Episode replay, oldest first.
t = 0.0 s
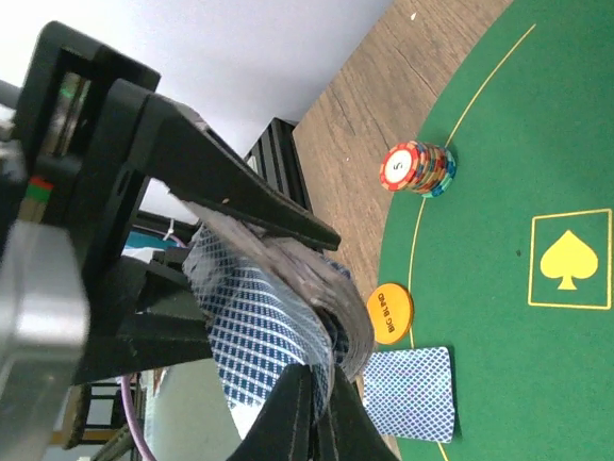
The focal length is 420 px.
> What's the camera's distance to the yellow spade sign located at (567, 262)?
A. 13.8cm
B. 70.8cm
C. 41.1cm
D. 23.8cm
D
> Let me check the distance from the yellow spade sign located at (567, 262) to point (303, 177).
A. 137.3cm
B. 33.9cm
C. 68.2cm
B
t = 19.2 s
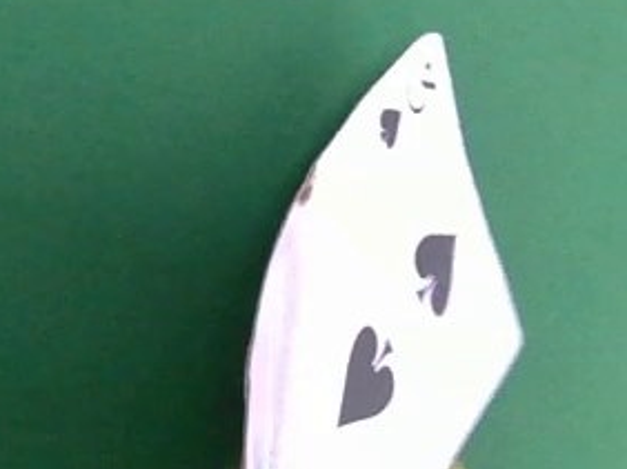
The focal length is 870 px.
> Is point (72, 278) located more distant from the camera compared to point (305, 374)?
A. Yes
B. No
B
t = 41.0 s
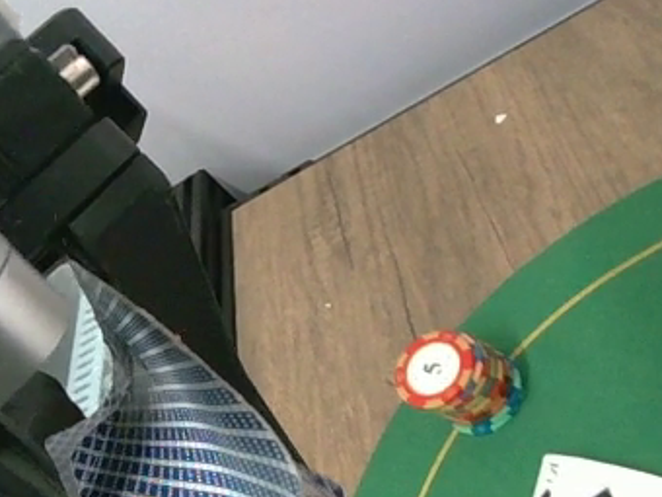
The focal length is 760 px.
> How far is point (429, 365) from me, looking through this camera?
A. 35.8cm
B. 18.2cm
A
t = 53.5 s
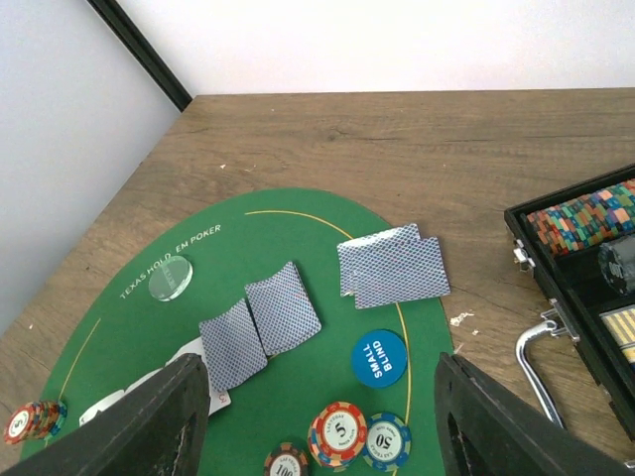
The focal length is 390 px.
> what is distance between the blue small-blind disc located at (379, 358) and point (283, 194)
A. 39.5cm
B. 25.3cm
B
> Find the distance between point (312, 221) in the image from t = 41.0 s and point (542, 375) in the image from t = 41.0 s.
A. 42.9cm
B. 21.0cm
B
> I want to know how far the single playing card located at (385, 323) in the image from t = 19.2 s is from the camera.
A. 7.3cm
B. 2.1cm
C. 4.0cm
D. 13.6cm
D
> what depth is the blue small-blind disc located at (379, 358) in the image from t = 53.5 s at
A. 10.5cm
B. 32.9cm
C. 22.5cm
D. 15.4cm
B
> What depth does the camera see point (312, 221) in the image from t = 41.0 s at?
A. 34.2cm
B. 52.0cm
B
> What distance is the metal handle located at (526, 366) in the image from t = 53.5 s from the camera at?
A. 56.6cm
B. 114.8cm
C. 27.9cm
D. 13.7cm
C
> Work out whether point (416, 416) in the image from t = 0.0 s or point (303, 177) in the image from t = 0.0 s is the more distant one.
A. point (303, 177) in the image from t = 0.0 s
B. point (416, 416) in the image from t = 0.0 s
A
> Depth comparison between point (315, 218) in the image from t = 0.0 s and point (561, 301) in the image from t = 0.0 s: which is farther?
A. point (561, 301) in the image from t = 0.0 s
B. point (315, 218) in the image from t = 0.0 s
A
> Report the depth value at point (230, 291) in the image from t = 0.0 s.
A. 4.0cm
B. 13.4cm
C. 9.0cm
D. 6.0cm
B
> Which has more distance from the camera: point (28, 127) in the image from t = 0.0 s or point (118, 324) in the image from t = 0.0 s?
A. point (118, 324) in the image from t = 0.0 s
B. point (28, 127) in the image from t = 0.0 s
A
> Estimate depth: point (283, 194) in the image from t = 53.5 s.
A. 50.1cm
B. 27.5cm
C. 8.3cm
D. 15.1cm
A
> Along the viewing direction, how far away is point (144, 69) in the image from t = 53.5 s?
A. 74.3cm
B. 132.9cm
A
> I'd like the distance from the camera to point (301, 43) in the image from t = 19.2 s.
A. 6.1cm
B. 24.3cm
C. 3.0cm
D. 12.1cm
D
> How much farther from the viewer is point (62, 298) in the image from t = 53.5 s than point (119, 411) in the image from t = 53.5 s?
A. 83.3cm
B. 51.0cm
B
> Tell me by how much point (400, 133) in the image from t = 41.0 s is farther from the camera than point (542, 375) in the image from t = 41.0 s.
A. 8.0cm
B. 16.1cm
B
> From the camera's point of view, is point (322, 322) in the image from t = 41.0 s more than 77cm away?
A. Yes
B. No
B
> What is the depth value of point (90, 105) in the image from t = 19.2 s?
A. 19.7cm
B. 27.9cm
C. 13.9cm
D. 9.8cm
D
